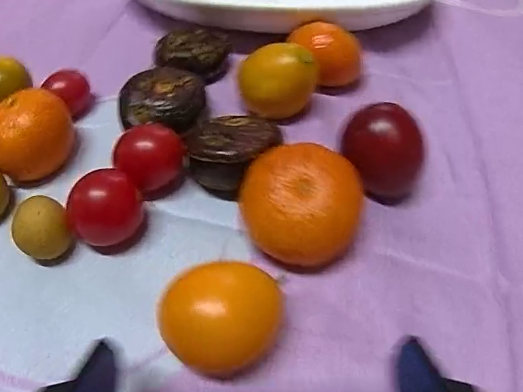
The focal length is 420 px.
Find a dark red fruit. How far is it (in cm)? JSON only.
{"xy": [383, 140], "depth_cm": 15.7}
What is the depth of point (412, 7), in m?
0.23
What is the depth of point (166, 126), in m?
0.18
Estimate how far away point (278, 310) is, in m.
0.12
